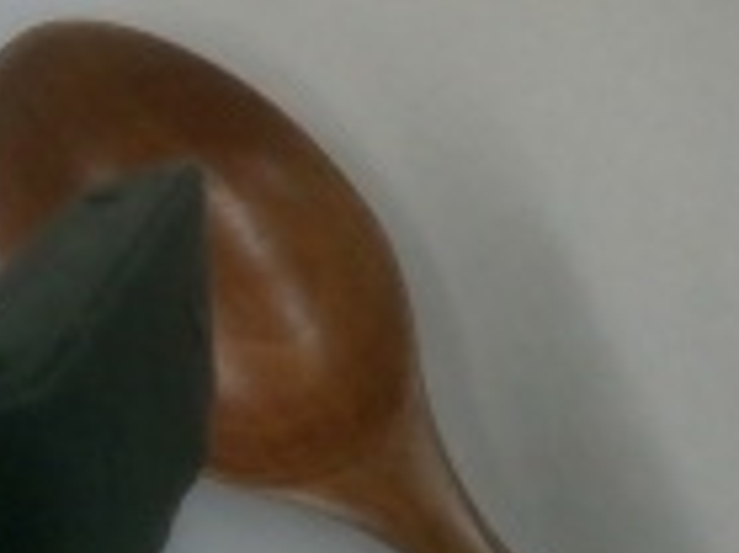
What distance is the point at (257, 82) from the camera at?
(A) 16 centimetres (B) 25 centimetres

(A)

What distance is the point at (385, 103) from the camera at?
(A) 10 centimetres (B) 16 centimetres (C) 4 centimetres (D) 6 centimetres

(B)

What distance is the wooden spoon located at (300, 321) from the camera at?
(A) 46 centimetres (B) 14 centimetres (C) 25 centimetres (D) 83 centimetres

(B)

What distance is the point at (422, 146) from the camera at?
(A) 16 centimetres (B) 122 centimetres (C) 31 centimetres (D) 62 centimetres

(A)

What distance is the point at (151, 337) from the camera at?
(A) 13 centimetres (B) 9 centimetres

(B)

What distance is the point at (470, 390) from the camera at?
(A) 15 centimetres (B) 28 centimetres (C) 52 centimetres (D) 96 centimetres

(A)

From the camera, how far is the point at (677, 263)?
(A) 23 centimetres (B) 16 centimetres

(B)

